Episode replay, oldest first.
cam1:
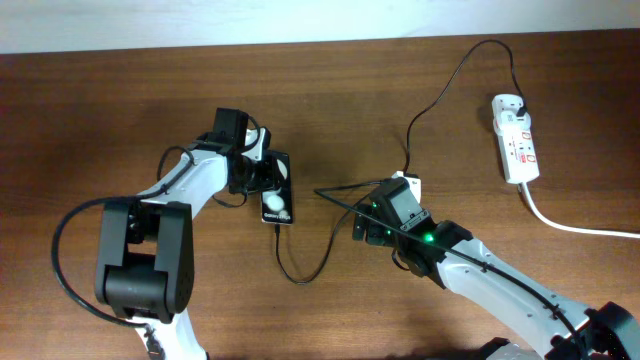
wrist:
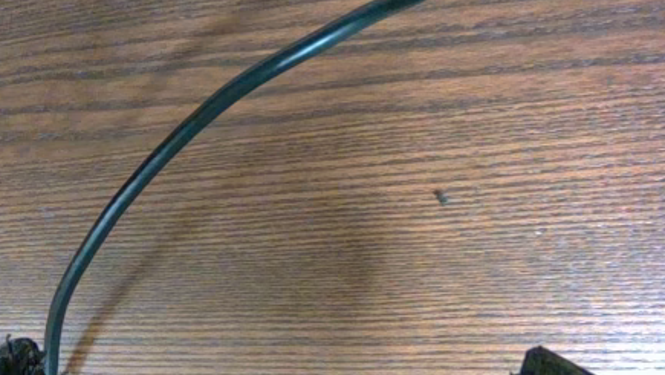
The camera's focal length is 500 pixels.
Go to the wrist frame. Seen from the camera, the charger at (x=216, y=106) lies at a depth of 15 cm.
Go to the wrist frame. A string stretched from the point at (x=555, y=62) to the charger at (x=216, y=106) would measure 10 cm.
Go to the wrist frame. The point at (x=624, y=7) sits 15 cm from the camera.
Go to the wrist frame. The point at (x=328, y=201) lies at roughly 15 cm from the camera.
